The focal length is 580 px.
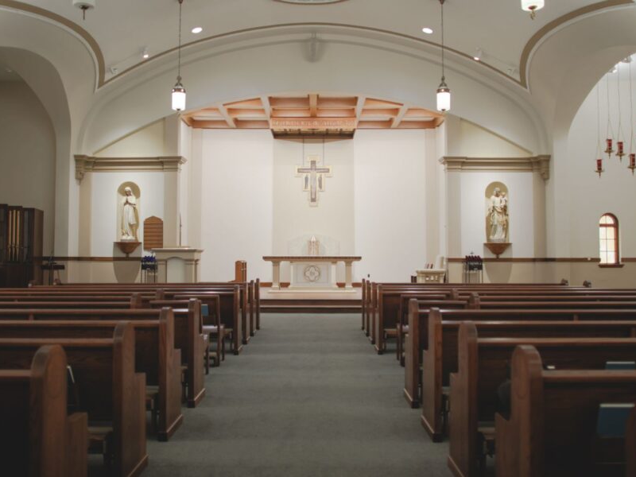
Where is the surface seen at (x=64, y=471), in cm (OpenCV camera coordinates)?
(-91, 83, 209)

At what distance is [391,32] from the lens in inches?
437

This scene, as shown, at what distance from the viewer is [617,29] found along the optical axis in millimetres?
8329

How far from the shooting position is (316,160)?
49.5 ft

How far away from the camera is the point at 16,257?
10.6m

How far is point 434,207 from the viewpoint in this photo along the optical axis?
14.7 m

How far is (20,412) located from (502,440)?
71.2 inches

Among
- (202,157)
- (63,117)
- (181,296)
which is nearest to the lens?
(181,296)

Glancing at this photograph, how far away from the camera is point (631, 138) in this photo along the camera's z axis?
496 inches

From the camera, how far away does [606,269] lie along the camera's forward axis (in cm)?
1243

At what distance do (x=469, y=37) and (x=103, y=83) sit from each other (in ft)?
22.6

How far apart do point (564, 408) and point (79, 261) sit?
37.3ft

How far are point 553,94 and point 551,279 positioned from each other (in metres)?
3.64

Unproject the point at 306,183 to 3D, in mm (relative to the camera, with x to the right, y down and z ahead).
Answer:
(-296, -1420, 14978)

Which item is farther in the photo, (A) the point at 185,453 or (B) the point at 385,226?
(B) the point at 385,226

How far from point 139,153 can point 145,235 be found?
1.76 metres

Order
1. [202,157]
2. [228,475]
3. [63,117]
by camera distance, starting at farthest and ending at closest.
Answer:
[202,157] > [63,117] > [228,475]

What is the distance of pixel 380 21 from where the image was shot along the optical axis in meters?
10.7

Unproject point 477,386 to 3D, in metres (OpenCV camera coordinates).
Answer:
(0.77, 0.71, 2.80)

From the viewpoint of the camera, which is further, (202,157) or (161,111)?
(202,157)

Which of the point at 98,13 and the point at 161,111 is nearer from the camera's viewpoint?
the point at 98,13

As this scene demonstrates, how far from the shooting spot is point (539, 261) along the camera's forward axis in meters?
12.1

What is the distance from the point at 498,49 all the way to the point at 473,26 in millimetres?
829
